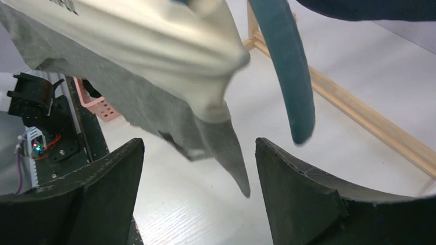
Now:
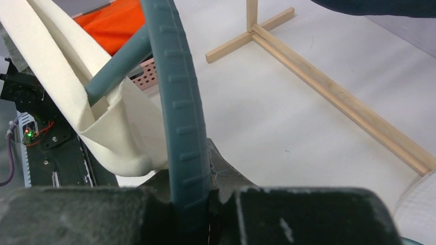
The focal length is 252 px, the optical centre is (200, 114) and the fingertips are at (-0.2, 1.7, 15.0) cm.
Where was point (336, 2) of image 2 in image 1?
[332, 8]
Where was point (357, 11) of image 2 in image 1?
[353, 17]
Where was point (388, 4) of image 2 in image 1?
[384, 9]
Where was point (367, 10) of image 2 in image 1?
[364, 16]
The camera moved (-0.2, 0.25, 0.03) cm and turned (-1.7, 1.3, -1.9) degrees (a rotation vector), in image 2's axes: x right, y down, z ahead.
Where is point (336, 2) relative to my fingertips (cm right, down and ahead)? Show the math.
Same point in image 1: (332, 8)
Lens distortion: small
Without the rotation = (332, 8) rotated by (1.7, -1.3, 1.9) degrees = (330, 5)
Disparity in x = 330 - 336 = -6 px, too small to triangulate
Depth by eye ≈ 26.3 cm
Right of the camera ≈ 14.3 cm
Down from the camera ≈ -11.9 cm
From the fingertips = (right, down, depth) - fingertips = (14.3, -11.9, 26.3) - (-0.2, 1.7, 15.0) = (14.5, -13.6, 11.3) cm
Between the fingers? no
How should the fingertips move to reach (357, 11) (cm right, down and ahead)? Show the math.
Same point in image 1: (353, 17)
Lens distortion: small
Without the rotation = (353, 17) rotated by (1.7, -1.3, 1.9) degrees = (350, 15)
Disparity in x = 350 - 357 = -7 px, too small to triangulate
Depth by eye ≈ 27.3 cm
Right of the camera = (x - centre x) * depth / focal length = (357 - 200) * 27.3 / 252 = 17.0 cm
Down from the camera = (y - centre y) * depth / focal length = (11 - 114) * 27.3 / 252 = -11.2 cm
From the fingertips = (right, down, depth) - fingertips = (17.0, -11.2, 27.3) - (-0.2, 1.7, 15.0) = (17.2, -12.9, 12.3) cm
Between the fingers? no
